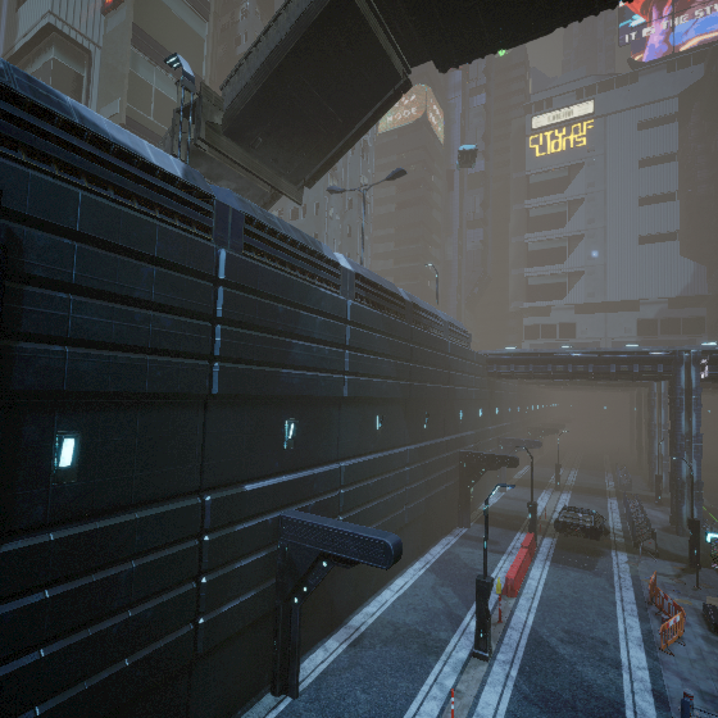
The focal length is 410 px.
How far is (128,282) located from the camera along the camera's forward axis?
26.1ft

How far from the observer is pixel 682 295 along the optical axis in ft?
197

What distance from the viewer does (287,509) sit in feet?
39.6

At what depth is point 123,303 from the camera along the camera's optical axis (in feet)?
26.5

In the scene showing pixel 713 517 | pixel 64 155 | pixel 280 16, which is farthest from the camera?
pixel 713 517

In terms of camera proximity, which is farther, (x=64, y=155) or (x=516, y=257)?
(x=516, y=257)

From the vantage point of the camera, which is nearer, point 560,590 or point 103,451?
point 103,451

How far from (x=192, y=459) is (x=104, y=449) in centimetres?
209

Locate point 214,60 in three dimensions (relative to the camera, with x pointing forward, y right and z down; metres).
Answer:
(34.55, -12.15, -24.96)

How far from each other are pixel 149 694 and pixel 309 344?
9.31 m

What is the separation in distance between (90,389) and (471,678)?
13273 millimetres

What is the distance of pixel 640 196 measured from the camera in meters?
64.4

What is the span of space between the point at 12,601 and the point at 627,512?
34.8 m

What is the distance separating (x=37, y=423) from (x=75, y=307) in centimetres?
208

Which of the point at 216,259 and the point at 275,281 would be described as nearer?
the point at 216,259

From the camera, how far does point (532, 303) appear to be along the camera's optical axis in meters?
70.5

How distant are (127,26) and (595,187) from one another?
67452mm

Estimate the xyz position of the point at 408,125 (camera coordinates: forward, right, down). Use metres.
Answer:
(66.02, 7.71, -37.06)

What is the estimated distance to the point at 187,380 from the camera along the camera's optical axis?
9081 millimetres

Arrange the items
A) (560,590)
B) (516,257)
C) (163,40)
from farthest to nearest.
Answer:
(516,257) → (163,40) → (560,590)

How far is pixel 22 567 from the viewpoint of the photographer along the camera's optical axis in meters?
6.35

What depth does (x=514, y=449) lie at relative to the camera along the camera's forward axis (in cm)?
3692

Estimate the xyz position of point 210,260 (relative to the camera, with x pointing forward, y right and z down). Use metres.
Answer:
(9.69, -3.53, -2.32)
